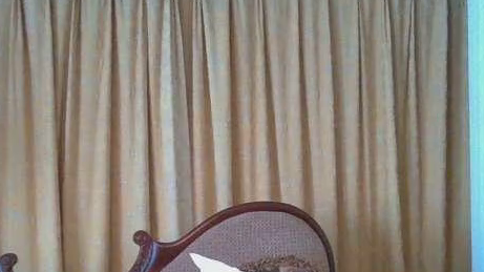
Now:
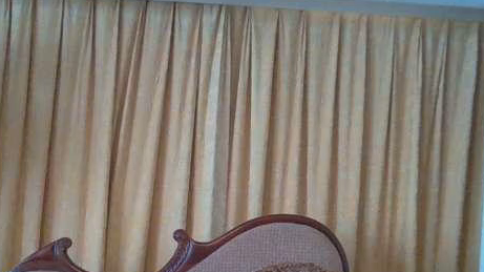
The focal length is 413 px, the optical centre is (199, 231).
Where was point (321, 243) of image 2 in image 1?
[300, 230]
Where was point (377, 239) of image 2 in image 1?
[359, 218]
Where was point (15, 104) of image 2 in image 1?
out of view
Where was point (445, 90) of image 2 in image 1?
[417, 50]
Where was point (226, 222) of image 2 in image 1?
[193, 216]
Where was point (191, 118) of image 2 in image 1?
[144, 103]
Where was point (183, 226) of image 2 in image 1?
[146, 226]
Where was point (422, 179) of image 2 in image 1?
[401, 148]
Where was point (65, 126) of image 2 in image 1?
[2, 125]
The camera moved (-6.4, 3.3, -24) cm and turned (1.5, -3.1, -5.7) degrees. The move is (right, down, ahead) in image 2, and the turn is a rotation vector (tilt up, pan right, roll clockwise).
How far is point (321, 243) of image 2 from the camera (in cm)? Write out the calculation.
In image 1: (300, 230)
Lens distortion: small
Corrected for the turn = (300, 230) rotated by (-1.5, 3.1, 5.7) degrees = (323, 252)
Disparity in y = 252 − 243 = 9 px, too small to triangulate
Estimated depth ≈ 191.6 cm
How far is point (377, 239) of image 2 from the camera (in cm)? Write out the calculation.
In image 1: (359, 218)
Lens distortion: small
Corrected for the turn = (359, 218) rotated by (-1.5, 3.1, 5.7) degrees = (385, 246)
Disparity in x = 385 − 377 = 8 px, too small to triangulate
Estimated depth ≈ 251.8 cm
